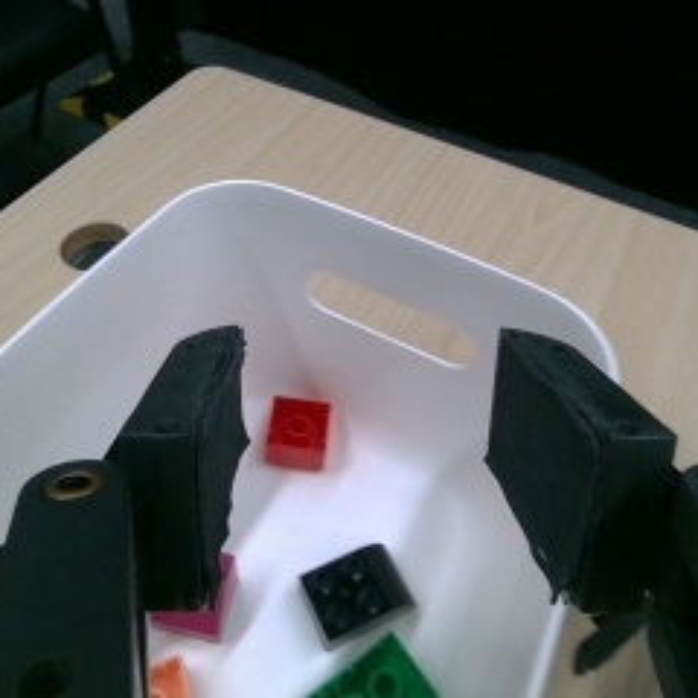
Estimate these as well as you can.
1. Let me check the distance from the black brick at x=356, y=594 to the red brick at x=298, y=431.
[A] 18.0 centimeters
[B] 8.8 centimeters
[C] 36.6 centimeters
[B] 8.8 centimeters
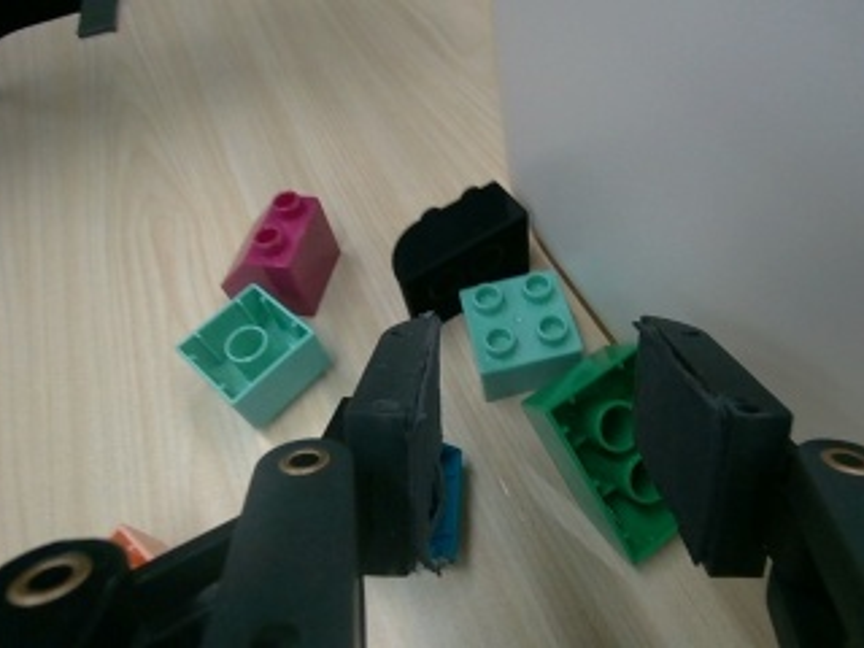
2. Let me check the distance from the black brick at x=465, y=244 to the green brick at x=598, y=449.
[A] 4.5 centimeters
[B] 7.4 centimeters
[B] 7.4 centimeters
